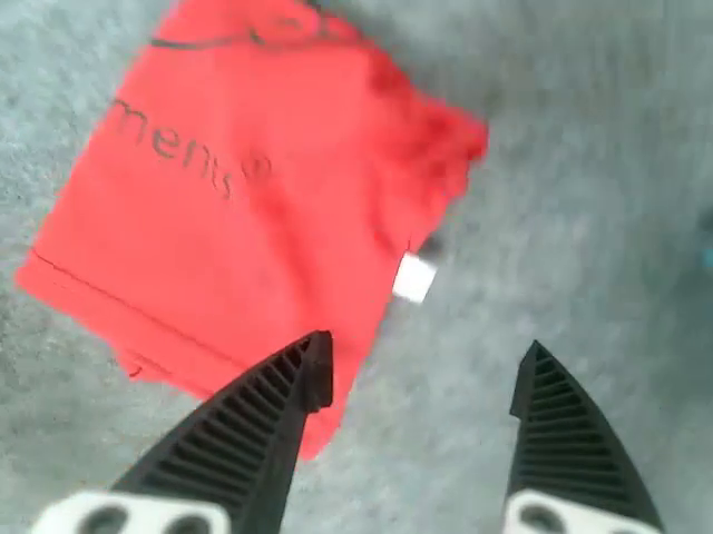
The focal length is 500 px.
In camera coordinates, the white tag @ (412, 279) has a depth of 22 cm.
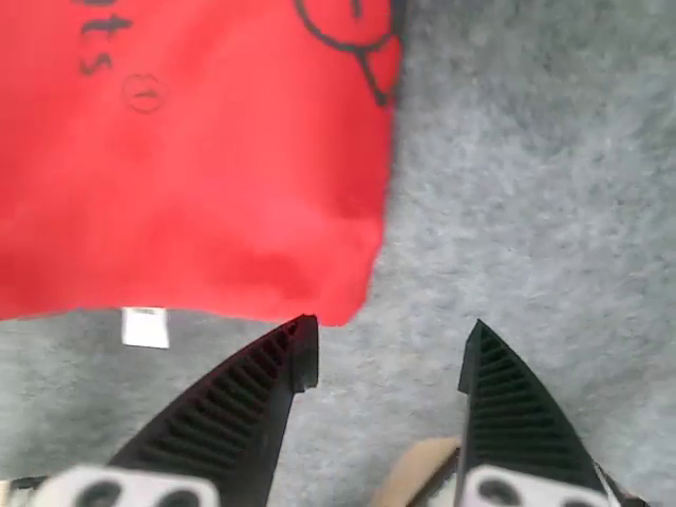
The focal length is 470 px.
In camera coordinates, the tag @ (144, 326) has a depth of 20 cm.
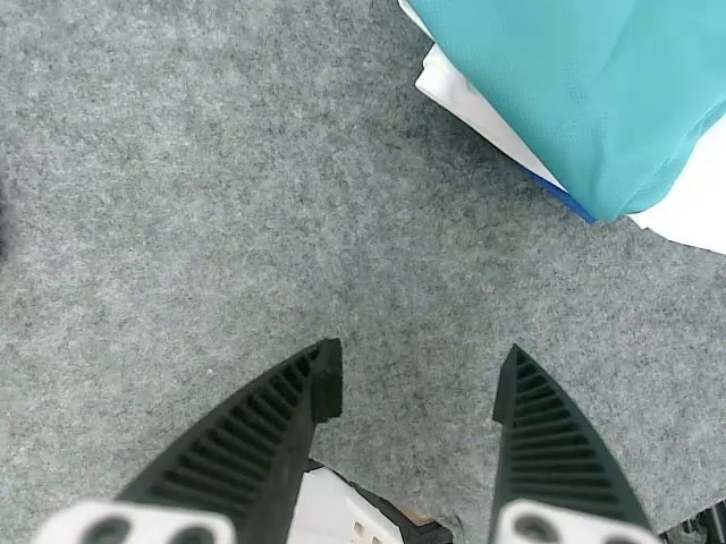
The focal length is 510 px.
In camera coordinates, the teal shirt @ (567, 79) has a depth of 17 cm.
